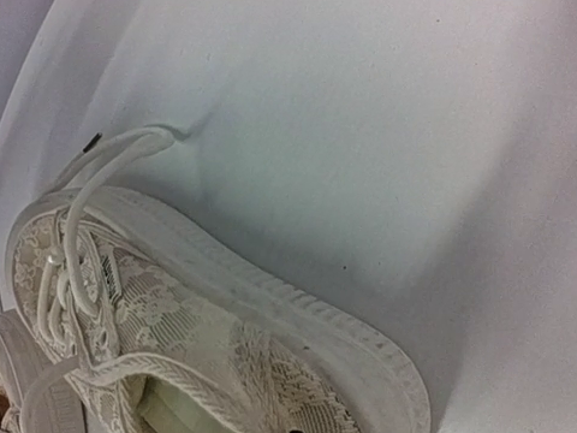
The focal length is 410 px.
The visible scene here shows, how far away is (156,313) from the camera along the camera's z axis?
12.5 cm

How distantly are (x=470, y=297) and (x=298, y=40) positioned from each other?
0.136 meters

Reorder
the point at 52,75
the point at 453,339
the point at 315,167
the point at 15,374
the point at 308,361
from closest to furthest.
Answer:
the point at 308,361, the point at 453,339, the point at 315,167, the point at 15,374, the point at 52,75

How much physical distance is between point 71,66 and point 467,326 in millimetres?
348

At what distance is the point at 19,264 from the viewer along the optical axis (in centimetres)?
19.8

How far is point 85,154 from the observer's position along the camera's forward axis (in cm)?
26.3

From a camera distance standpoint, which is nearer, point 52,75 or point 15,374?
point 15,374

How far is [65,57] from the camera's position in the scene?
0.319 m

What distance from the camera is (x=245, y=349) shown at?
11.0 cm

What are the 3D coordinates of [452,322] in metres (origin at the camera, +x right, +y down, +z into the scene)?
(0.058, 0.036, 0.134)

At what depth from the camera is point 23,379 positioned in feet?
0.698

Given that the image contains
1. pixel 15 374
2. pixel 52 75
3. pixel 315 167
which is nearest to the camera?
pixel 315 167

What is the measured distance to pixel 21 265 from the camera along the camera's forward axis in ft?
0.648

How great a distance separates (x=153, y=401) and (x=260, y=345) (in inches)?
2.00

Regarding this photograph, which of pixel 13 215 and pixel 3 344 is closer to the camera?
pixel 3 344

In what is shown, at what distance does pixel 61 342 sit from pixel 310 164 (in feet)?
0.463

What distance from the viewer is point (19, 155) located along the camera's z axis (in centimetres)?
34.0

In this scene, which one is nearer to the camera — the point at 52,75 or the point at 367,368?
the point at 367,368

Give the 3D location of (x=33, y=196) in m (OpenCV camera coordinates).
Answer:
(-0.218, -0.019, 0.308)

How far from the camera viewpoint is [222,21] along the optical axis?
0.215 m

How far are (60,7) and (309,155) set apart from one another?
14.46 inches

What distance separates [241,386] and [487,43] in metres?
0.148

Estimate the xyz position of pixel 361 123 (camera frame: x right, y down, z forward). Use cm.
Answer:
(2.9, -3.8, 16.3)
